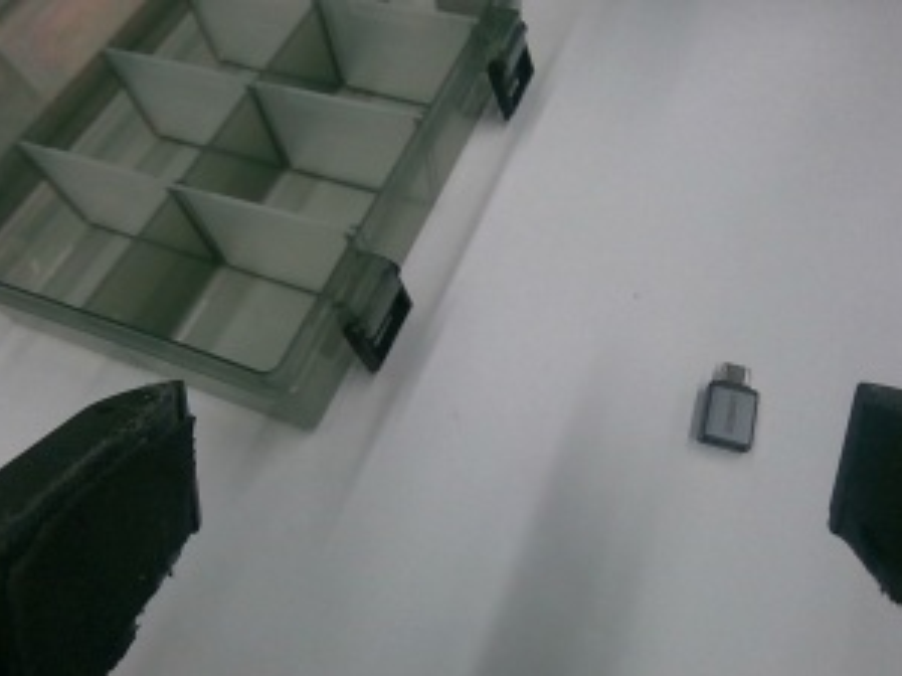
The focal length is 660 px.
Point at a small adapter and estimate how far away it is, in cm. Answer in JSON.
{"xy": [728, 420], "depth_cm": 19.0}
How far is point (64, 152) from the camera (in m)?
0.21
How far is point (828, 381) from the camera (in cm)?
20.1
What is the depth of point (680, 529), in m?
0.18
